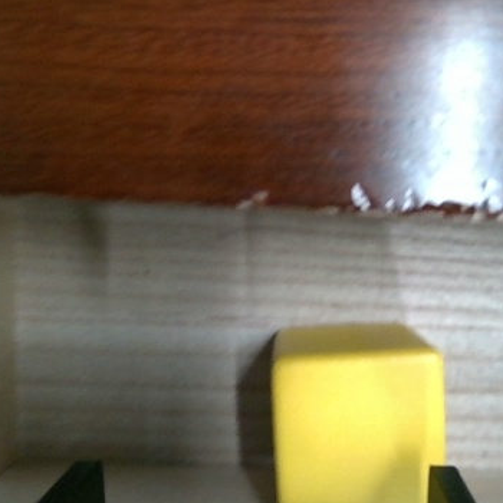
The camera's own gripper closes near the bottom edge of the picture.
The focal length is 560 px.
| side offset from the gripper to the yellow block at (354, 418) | Right by 0.024 m |
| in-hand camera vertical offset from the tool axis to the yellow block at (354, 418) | Up by 0.017 m |
